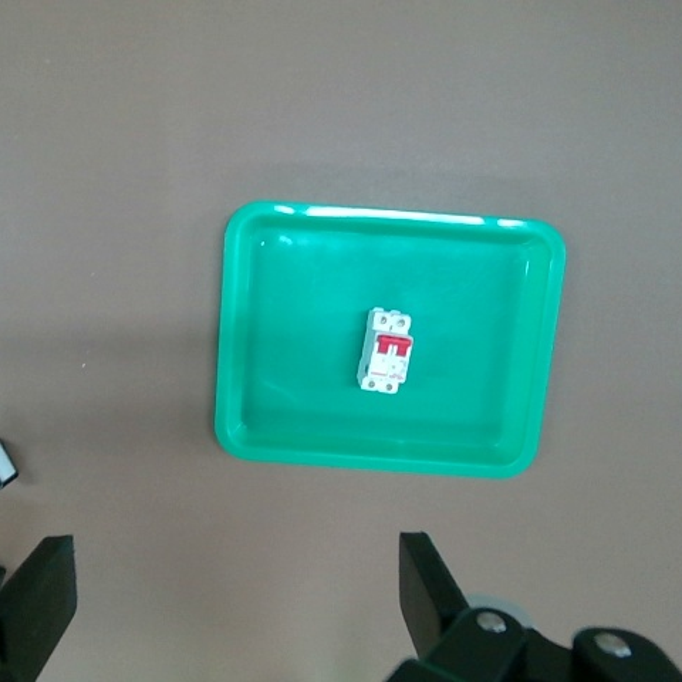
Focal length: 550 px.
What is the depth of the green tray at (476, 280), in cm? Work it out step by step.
True size ≈ 32.8 cm
Opposite edges: (220, 328), (550, 351)
Size in the image = √((550 − 220)² + (351 − 328)²) = 331 px
Depth = focal length × true size / size in the image = 550 × 32.8 / 331 = 54.5 cm
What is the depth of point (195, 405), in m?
0.591
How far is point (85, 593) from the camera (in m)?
0.630
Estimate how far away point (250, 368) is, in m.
0.584
